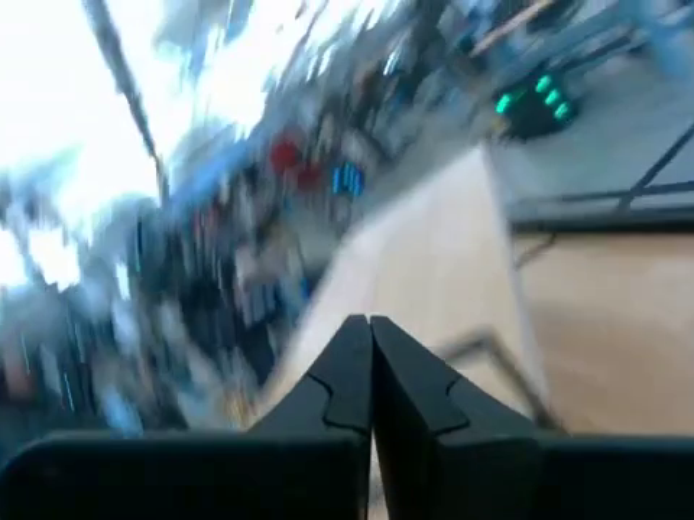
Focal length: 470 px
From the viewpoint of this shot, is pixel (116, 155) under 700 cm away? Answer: yes
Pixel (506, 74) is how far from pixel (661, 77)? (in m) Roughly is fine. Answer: 0.99 m
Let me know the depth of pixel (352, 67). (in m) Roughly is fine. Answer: 3.51 m
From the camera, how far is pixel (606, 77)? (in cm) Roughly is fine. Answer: 327 cm
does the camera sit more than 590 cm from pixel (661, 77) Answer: no
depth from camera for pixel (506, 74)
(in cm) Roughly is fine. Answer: 359 cm
